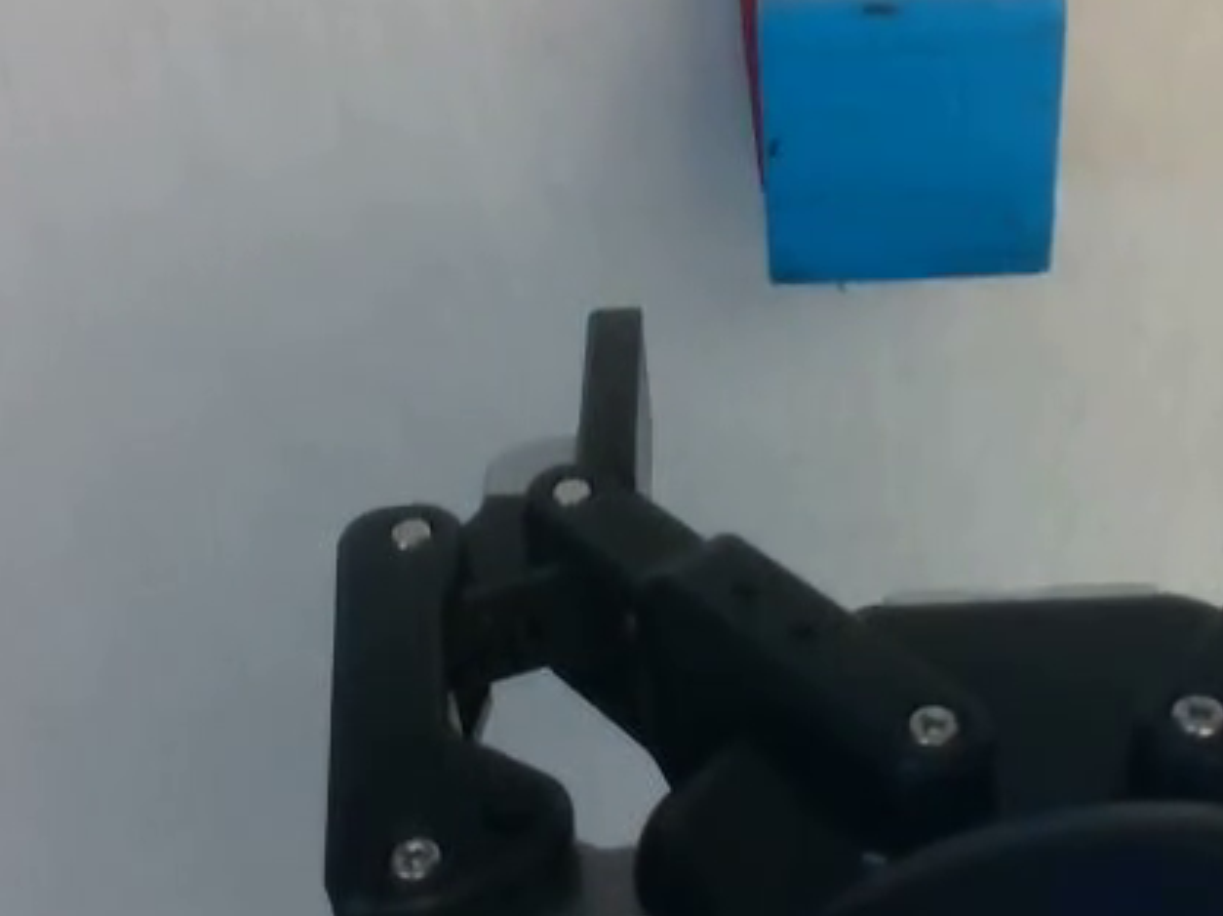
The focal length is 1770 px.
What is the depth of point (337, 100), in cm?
40.7
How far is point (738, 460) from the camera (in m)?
0.454
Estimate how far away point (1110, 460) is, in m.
0.449
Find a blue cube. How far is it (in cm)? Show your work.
Position in the image: (911, 45)
Edge pixels: (761, 109), (1059, 97)
Size in the image = √((1059 - 761)² + (109 - 97)²) = 298 px
Physical size ≈ 4.9 cm
Depth = focal length × physical size / size in the image = 1770 × 4.9 / 298 = 29.1 cm
